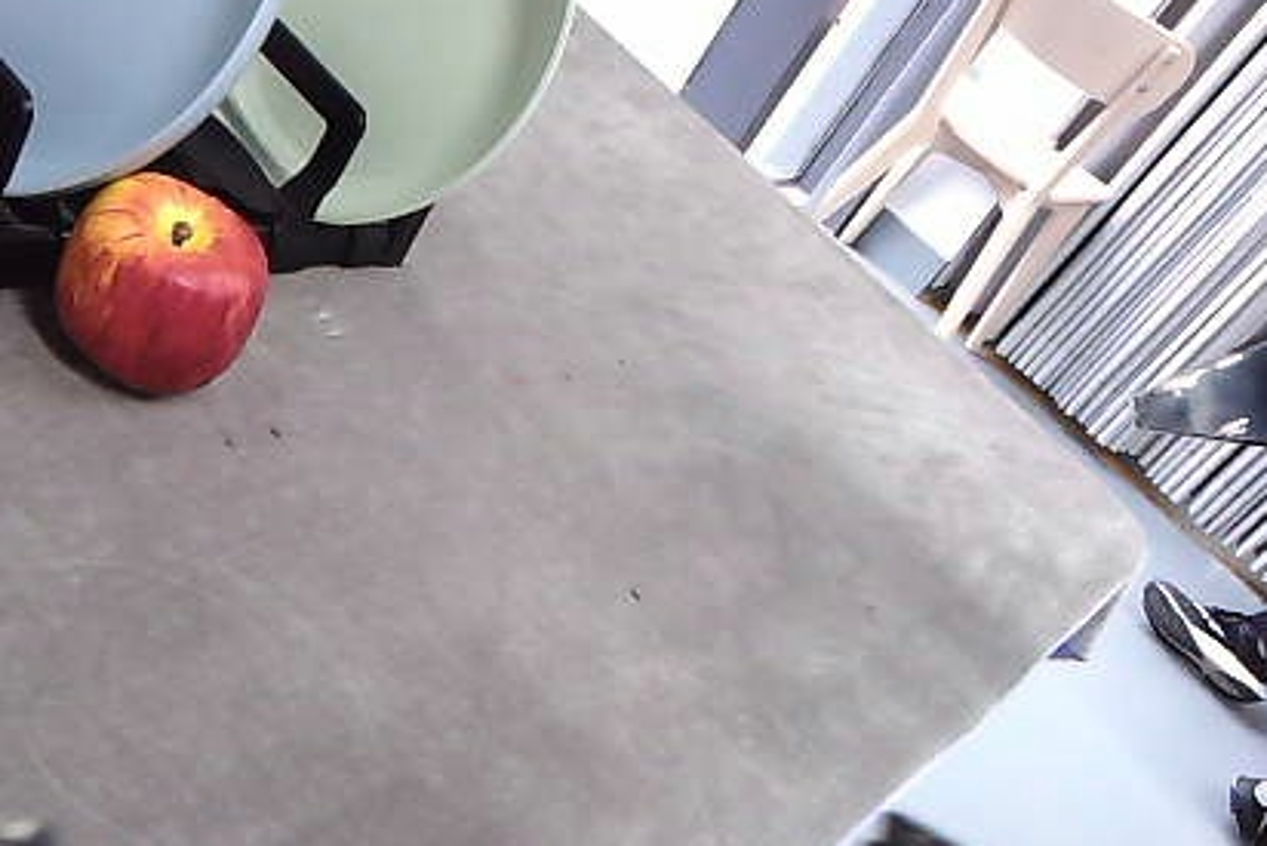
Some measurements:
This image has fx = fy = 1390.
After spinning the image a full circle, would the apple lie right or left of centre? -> Left
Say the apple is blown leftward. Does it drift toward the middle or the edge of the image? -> The edge
